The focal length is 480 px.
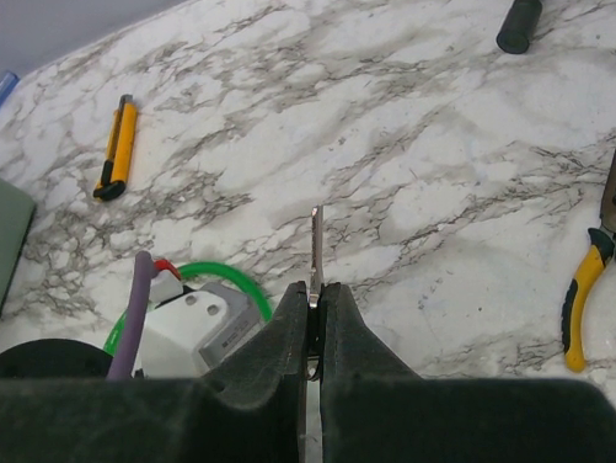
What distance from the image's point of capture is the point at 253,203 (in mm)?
475

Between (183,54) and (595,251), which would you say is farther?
(183,54)

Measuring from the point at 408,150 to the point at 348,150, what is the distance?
0.059 metres

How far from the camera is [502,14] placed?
1.405ft

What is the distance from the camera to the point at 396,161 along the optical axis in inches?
16.52

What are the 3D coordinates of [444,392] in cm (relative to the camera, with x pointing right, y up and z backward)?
(1.0, -1.2, -3.4)

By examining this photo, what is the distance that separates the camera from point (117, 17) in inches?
27.96

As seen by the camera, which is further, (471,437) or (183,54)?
(183,54)

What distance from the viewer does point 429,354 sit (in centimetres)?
34.6

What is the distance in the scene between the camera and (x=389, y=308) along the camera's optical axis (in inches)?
14.67

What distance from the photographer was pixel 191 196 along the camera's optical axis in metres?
0.518

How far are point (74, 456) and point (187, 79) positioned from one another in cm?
61.5

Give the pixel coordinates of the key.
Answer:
(316, 243)

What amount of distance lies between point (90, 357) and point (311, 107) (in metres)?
0.353

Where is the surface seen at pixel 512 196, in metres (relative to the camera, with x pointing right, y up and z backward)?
(0.158, 0.027, -0.361)

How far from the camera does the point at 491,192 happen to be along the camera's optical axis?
37.0 cm

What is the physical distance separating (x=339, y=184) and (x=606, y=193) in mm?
215

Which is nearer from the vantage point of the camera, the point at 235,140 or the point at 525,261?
the point at 525,261
